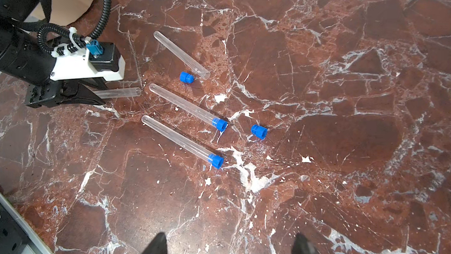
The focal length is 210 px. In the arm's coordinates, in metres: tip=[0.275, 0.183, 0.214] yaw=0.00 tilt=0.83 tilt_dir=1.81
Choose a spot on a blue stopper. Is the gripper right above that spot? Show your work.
Blue stopper: pixel (216, 160)
Spot straight below the gripper: (269, 214)
Error right in the image: about -0.070 m
Error up in the image: about 0.067 m
Image right, in the arm's axes = (cos(yaw), sin(yaw)) = (cos(0.00), sin(0.00)) = (1.000, 0.000)
Image up, in the arm's axes = (-sin(yaw), cos(yaw)) = (0.000, 1.000)
Move = error right * image right + error up * image up = -0.070 * (1.000, 0.000) + 0.067 * (0.000, 1.000) = (-0.070, 0.067) m
New position = tip + move = (0.275, 0.183) + (-0.070, 0.067) = (0.205, 0.250) m
Distance to move = sqrt((-0.070)^2 + 0.067^2) = 0.097 m
Lined up (within 0.02 m)? 0.097 >= 0.02, so no
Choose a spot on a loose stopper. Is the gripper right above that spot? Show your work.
Loose stopper: pixel (186, 76)
Spot straight below the gripper: (269, 214)
Error right in the image: about -0.126 m
Error up in the image: about 0.201 m
Image right, in the arm's axes = (cos(yaw), sin(yaw)) = (cos(0.00), sin(0.00)) = (1.000, 0.000)
Image up, in the arm's axes = (-sin(yaw), cos(yaw)) = (0.000, 1.000)
Move = error right * image right + error up * image up = -0.126 * (1.000, 0.000) + 0.201 * (0.000, 1.000) = (-0.126, 0.201) m
New position = tip + move = (0.275, 0.183) + (-0.126, 0.201) = (0.149, 0.384) m
Distance to move = sqrt((-0.126)^2 + 0.201^2) = 0.237 m
Lined up (within 0.02 m)? 0.237 >= 0.02, so no
